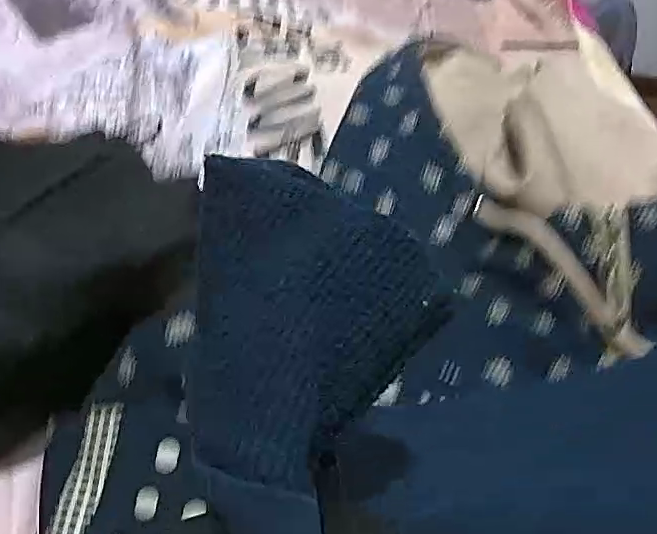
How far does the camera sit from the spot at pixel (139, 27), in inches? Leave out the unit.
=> 17.0
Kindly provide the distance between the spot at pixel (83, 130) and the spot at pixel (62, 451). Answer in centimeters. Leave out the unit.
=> 26.0
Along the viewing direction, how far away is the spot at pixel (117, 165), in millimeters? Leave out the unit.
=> 339
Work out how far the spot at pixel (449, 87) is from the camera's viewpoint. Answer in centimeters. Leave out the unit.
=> 31.5
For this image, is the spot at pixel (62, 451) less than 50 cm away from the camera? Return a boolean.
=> true
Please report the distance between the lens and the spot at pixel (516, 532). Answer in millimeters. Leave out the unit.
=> 126
